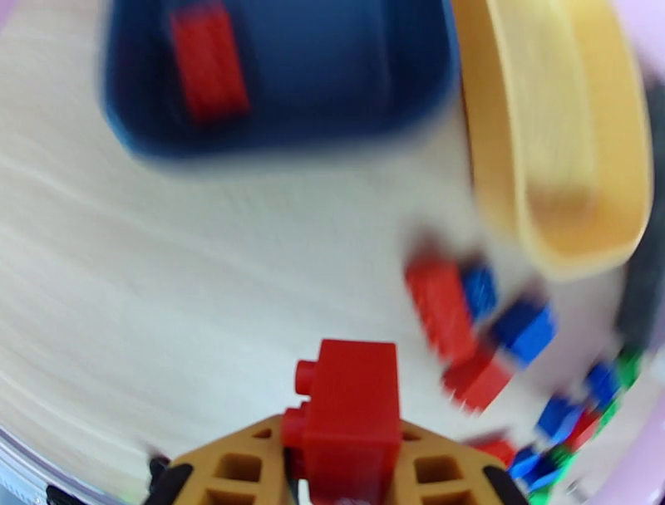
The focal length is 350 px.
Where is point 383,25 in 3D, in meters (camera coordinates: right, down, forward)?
(0.030, -0.147, 0.178)

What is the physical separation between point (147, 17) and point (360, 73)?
0.13 m

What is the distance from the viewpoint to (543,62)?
0.671ft

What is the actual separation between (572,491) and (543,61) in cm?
59.5

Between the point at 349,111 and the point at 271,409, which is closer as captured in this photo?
the point at 349,111

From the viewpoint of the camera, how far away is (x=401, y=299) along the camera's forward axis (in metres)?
0.22

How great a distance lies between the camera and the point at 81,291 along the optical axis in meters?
0.18

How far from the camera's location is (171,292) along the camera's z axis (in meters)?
0.20

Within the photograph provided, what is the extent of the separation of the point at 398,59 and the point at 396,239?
112mm

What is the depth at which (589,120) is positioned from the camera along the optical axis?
0.719 ft

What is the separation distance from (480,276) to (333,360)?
16.5 centimetres

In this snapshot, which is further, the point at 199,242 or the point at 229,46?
the point at 199,242

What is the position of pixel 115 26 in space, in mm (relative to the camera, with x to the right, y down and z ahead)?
(-99, -105, 102)

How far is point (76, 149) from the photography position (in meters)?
0.17

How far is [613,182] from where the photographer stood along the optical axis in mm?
211

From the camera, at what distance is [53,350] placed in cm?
18.6

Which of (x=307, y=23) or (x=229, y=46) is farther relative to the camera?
(x=307, y=23)
